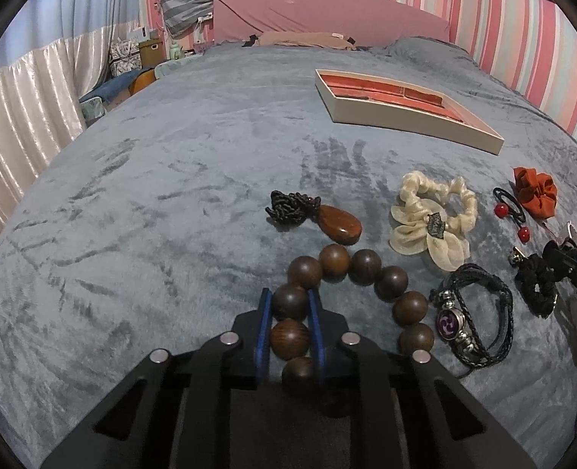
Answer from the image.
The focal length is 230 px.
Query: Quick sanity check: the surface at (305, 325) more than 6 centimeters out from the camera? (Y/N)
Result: Y
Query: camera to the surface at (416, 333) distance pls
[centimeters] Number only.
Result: 10.1
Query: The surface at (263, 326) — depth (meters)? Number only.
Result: 0.085
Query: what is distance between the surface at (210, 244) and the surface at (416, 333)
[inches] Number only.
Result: 5.3
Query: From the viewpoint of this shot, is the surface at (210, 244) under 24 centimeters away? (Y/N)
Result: Y
